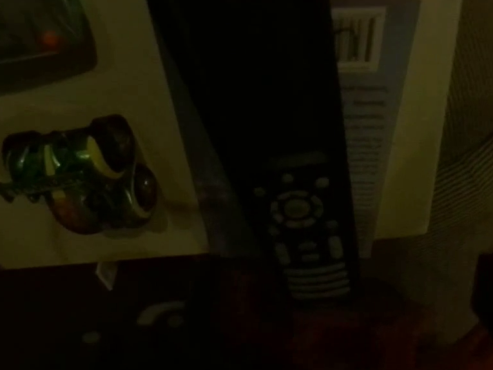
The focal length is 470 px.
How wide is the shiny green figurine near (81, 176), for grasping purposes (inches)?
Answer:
My estimate is 3.1 in.
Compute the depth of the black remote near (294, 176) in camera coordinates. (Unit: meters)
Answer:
Estimated at 0.213 m.
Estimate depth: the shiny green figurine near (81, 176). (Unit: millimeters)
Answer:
Estimated at 237 mm.
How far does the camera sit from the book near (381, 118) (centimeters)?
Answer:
Its depth is about 22.0 cm.
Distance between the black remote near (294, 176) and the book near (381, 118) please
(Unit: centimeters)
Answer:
Estimated: 5.0 cm.
